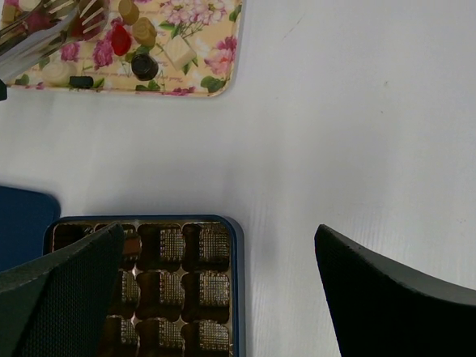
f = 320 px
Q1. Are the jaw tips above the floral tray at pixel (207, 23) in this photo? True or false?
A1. False.

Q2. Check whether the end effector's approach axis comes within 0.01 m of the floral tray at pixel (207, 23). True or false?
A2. false

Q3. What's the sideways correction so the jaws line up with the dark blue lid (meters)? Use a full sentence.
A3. The left/right displacement of the dark blue lid relative to the tool tip is 0.253 m to the left.

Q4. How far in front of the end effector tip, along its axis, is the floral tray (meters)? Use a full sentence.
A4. Counting only the direction the gripper points, the floral tray is ahead of the jaw tips by 0.283 m.

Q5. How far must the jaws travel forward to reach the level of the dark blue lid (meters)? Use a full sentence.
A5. The fingertips would draw even with the dark blue lid after a forward move of 0.130 m.

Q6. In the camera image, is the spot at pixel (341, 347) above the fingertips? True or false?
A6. False.

